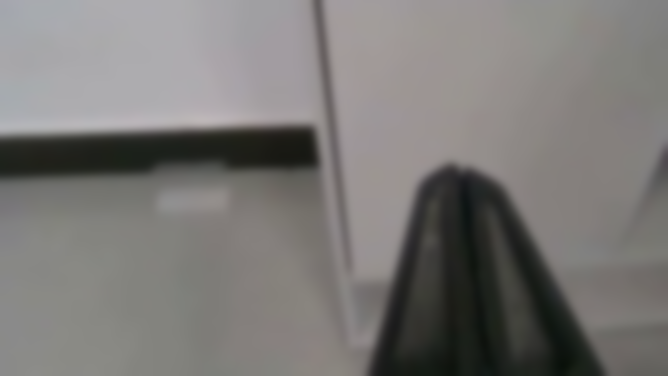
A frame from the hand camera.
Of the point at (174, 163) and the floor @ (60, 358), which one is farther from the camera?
The point at (174, 163).
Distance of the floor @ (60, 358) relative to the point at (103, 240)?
13.5 cm.
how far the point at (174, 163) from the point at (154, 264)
13.1 cm.
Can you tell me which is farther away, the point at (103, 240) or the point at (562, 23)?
The point at (103, 240).
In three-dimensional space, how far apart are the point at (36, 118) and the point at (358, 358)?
43.0 cm.
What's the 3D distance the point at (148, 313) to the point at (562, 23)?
47.5 cm.
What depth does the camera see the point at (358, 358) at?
57.4 cm.
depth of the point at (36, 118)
70.1 cm.
